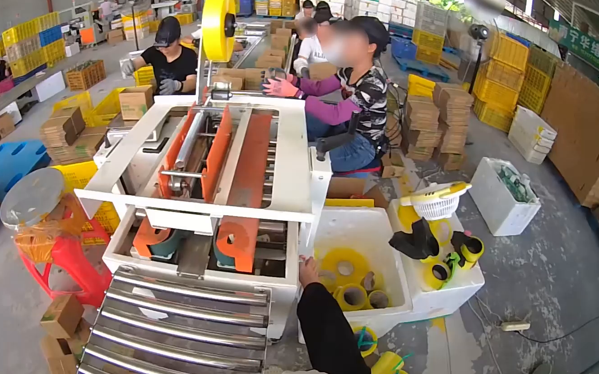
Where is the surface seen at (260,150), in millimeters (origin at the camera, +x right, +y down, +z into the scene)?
(-125, -120, 892)

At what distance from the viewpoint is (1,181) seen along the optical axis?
1.265m

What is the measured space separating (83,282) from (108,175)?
0.646 m

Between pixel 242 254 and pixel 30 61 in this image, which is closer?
pixel 242 254

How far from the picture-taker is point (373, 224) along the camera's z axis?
46.46 inches

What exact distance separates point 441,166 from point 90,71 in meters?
4.791

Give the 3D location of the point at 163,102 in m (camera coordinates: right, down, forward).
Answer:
(-0.465, -0.301, 0.850)

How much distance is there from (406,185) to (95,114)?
2408 mm

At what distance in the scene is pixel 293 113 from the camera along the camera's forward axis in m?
0.843

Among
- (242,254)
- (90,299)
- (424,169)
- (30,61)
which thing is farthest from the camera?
(30,61)

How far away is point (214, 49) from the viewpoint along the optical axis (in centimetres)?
61.2

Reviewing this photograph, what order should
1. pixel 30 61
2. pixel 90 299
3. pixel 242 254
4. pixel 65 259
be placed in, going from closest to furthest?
pixel 242 254, pixel 65 259, pixel 90 299, pixel 30 61

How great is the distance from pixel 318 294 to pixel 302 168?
0.385 meters

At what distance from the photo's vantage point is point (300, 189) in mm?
605

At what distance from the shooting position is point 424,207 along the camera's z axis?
1069mm

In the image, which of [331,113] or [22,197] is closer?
[22,197]

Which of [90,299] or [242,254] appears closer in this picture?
[242,254]

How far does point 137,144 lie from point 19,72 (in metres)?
5.563

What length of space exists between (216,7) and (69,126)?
4.778 feet

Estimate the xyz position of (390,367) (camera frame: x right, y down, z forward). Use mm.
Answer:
(395, 708, 891)

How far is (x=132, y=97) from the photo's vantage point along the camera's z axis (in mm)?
1310

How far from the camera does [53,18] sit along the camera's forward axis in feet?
10.906

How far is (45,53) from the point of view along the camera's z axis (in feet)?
10.054
